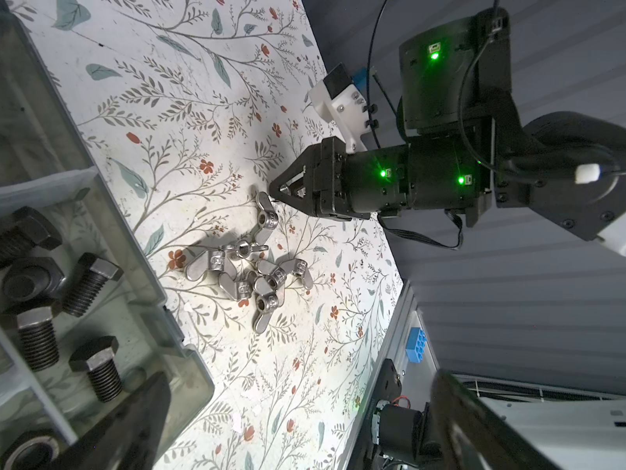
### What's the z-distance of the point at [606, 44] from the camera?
35.7cm

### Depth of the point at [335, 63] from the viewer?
51.9cm

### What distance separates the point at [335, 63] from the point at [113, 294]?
52.4cm

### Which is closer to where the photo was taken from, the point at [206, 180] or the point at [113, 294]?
The point at [113, 294]

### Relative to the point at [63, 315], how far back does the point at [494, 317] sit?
43.2cm

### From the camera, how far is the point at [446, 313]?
63.9cm

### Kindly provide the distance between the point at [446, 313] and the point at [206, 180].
61.1cm

